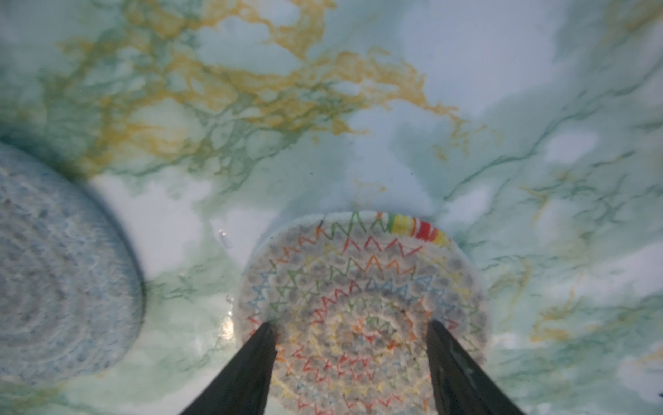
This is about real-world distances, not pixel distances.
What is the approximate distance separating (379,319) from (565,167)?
0.088 meters

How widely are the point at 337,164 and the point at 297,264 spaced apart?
39 millimetres

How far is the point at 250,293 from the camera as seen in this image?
0.093 m

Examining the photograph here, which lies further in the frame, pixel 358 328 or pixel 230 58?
pixel 358 328

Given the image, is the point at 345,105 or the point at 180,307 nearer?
the point at 345,105

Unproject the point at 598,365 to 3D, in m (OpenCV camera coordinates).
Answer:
(0.117, 0.072, 0.108)

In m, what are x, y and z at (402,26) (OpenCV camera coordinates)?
(0.016, -0.051, 0.072)

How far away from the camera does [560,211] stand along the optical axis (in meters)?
0.088

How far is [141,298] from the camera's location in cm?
9.5

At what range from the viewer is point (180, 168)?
0.083 meters

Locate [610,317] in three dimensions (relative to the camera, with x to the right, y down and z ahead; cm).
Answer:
(11.4, 4.8, 10.1)

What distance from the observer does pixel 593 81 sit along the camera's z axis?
0.077 meters

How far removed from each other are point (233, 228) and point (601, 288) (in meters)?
0.153

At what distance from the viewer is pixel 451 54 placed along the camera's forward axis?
0.074 m

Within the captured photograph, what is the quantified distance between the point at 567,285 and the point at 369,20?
0.124 meters

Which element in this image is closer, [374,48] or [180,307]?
[374,48]

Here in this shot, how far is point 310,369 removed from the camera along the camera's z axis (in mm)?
101

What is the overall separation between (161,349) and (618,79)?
20.5cm

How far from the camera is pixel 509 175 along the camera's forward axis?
8.5cm

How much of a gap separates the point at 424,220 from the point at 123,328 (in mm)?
130

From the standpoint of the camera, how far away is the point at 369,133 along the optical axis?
81 mm
